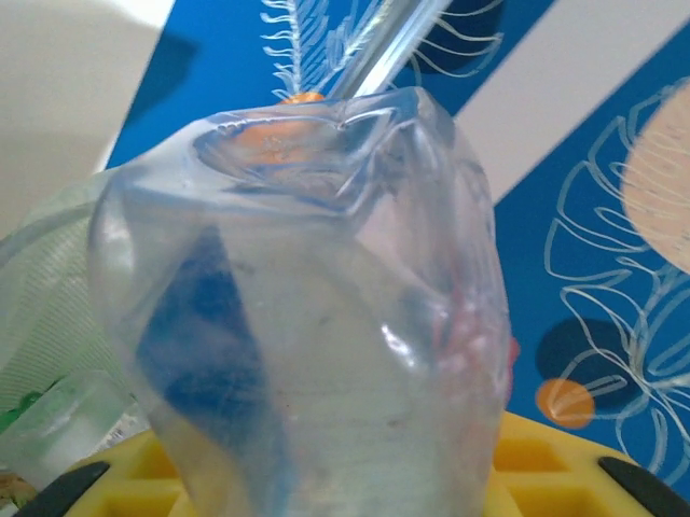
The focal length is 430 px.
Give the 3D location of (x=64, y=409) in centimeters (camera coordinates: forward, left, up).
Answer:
(23.6, 15.8, -8.6)

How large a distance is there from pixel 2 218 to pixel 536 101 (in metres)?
0.548

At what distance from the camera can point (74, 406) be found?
238 millimetres

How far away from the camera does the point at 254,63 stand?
1.416 ft

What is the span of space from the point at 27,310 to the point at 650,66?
0.543 meters

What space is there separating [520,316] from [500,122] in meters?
0.231

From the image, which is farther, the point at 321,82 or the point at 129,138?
the point at 321,82

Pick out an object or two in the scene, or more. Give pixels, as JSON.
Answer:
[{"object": "crushed clear bottle", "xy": [323, 355]}]

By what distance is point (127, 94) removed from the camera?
0.366 metres

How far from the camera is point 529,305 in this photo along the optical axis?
1.651ft

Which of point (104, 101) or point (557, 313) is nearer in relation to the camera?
point (104, 101)

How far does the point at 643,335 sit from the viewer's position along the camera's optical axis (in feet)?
1.468

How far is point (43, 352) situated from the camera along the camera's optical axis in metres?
0.247

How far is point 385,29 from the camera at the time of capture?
507 mm

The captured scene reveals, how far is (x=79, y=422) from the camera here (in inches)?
9.23

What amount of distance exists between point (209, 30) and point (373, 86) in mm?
240

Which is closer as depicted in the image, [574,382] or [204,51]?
[204,51]

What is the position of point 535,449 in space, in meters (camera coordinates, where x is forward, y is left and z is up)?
(0.071, -0.032, -0.032)
